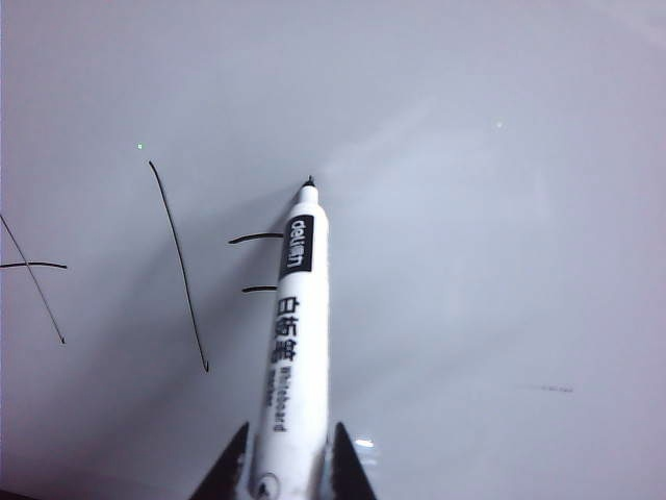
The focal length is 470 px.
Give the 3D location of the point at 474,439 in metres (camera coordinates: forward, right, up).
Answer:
(0.248, 0.071, -0.099)

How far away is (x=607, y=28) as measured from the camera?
0.135 m

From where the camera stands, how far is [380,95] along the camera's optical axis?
0.524 ft

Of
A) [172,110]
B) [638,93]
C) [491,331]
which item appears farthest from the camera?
[491,331]

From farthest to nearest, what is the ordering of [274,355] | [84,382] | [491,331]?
1. [84,382]
2. [491,331]
3. [274,355]

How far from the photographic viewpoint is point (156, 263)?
9.01 inches

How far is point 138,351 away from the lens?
27.4 centimetres

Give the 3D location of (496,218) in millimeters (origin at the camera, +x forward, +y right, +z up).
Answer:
(175, 58, 11)

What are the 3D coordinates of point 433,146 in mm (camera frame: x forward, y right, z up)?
(165, 33, 36)

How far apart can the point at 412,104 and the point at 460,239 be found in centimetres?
5.6

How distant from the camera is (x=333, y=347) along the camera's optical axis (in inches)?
9.20

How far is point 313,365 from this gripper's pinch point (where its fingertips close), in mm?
18

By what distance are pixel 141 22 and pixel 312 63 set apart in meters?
0.062

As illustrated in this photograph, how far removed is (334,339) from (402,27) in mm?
141

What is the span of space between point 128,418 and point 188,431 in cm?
4.5

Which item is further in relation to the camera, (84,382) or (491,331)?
(84,382)

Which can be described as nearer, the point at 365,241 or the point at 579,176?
the point at 579,176

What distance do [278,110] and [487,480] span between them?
0.228 m

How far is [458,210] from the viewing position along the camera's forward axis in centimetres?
17.7

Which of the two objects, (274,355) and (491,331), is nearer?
(274,355)

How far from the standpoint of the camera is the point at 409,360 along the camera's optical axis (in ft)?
0.744

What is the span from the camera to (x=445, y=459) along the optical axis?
0.864ft

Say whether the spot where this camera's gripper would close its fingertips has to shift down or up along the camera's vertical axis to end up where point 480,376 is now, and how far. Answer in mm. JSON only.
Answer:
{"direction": "down", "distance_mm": 23}

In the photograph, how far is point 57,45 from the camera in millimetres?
177

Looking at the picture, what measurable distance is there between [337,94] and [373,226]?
0.053 metres

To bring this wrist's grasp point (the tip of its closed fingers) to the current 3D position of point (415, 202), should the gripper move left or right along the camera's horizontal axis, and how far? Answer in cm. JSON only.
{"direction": "right", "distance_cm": 3.8}

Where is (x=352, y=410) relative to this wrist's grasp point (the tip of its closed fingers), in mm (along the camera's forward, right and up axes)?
(162, 16, -51)
